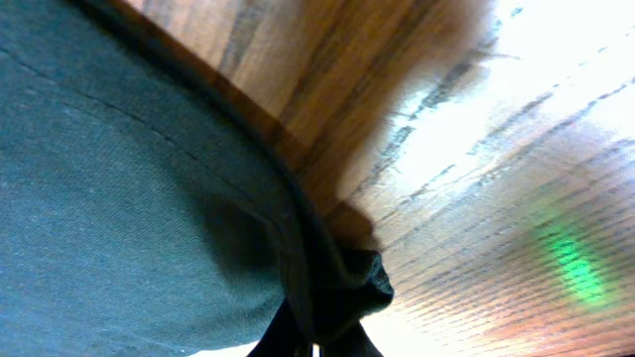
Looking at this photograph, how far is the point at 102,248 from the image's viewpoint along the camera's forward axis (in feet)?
0.302

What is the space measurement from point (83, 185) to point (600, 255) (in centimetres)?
11.8

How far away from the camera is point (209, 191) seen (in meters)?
0.068

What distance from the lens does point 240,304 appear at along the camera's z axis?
4.20 inches

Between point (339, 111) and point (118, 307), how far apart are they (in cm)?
12.3

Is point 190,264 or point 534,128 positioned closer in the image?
point 534,128

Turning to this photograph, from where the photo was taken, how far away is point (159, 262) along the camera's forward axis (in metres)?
0.094

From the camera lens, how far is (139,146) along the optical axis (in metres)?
0.060

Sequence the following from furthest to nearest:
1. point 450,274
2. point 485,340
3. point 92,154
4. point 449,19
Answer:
1. point 485,340
2. point 450,274
3. point 92,154
4. point 449,19

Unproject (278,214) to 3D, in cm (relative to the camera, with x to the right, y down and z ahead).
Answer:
(-0.8, 0.8, 6.7)

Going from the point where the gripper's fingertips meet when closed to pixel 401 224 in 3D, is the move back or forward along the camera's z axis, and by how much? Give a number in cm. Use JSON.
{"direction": "back", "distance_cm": 2.3}

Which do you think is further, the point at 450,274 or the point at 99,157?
the point at 450,274

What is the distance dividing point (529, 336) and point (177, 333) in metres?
0.134

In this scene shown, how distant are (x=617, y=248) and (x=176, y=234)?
10.3 centimetres

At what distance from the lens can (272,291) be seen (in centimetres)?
9.8

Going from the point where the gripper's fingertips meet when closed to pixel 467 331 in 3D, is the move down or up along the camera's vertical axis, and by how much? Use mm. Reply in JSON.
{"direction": "down", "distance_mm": 20}

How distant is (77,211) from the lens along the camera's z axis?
80mm

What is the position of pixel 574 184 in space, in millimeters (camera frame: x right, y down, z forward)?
(48, 1, 58)

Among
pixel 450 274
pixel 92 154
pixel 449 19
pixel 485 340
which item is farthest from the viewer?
pixel 485 340

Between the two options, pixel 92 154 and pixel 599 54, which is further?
pixel 92 154

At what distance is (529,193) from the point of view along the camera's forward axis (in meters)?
0.061

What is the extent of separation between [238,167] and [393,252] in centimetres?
4.4

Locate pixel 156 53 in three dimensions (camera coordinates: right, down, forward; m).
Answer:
(-0.023, -0.018, 0.047)

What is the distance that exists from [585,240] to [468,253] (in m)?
0.024

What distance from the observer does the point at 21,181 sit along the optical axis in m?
0.072

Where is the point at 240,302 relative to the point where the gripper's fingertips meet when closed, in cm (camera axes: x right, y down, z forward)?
(-2.4, 0.7, 1.1)

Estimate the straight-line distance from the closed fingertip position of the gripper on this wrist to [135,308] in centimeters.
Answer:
7.5
